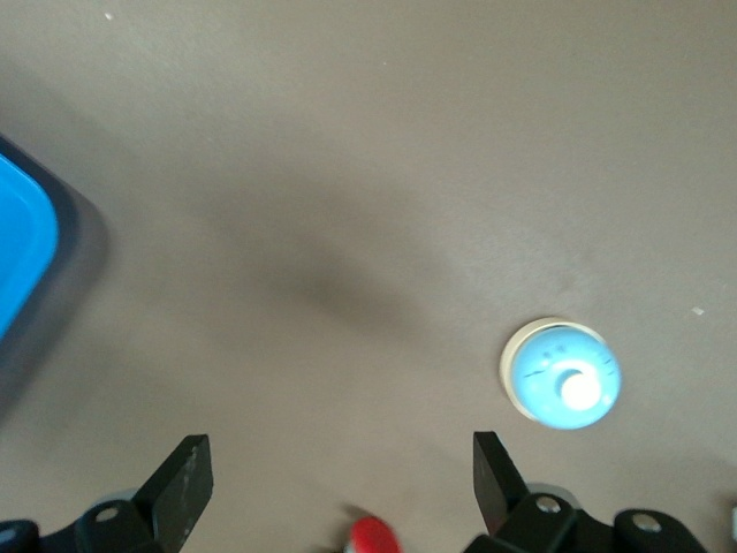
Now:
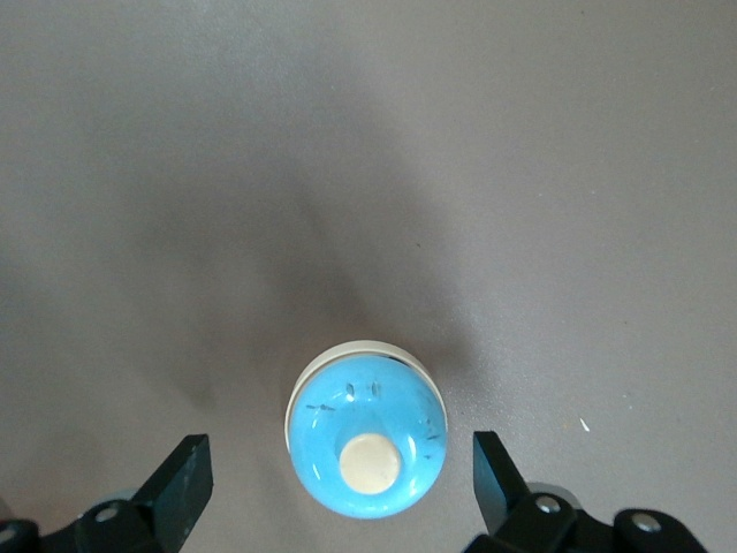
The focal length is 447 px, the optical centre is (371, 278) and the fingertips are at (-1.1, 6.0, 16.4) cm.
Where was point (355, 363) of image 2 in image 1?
[539, 339]
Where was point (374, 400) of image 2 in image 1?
[564, 354]
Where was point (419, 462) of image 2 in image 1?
[606, 379]
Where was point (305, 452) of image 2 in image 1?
[536, 402]
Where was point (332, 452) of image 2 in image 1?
[554, 394]
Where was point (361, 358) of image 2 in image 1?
[540, 335]
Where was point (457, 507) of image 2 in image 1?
[636, 398]
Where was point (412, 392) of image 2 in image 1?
[582, 341]
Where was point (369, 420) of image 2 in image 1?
[567, 367]
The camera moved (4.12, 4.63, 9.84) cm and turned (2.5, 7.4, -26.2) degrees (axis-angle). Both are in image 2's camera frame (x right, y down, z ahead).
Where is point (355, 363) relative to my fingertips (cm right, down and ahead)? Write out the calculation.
Match in image 1: (539, 339)
Lens distortion: small
With the camera's turn undone = (539, 339) rotated by (-2.5, -7.4, 26.2) degrees = (432, 410)
Disparity in x = 432 - 355 = 77 px
Pixels from centre = 432 - 371 = 61 px
Depth = (focal length · move right - pixels from centre · move ahead) / disparity = (447 · 4.12 - 61 · 9.84) / 77 = (1841.64 - 600.24) / 77 = 1241.4 / 77 = 16.1 cm
Right of the camera = (x - centre x) · depth / focal length = (355 - 371) · 16.1 / 447 = -0.6 cm
Down from the camera = (y - centre y) · depth / focal length = (363 - 278) · 16.1 / 447 = 3.1 cm
From the fingertips = (right, down, depth) - fingertips = (-0.6, 3.1, 16.1) - (-1.1, 6.0, 16.4) = (0.5, -2.9, -0.3) cm
Would the fingertips close on that exact spot? no
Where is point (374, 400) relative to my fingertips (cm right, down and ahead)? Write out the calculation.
Match in image 1: (564, 354)
Lens distortion: small
With the camera's turn undone = (564, 354) rotated by (-2.5, -7.4, 26.2) degrees = (447, 433)
Disparity in x = 447 - 374 = 73 px
Pixels from centre = 447 - 371 = 76 px
Depth = (focal length · move right - pixels from centre · move ahead) / disparity = (447 · 4.12 - 76 · 9.84) / 73 = (1841.64 - 747.84) / 73 = 1093.8 / 73 = 15.0 cm
Right of the camera = (x - centre x) · depth / focal length = (374 - 371) · 15.0 / 447 = 0.1 cm
Down from the camera = (y - centre y) · depth / focal length = (400 - 278) · 15.0 / 447 = 4.1 cm
From the fingertips = (right, down, depth) - fingertips = (0.1, 4.1, 15.0) - (-1.1, 6.0, 16.4) = (1.2, -1.9, -1.4) cm
Would the fingertips close on that exact spot? no
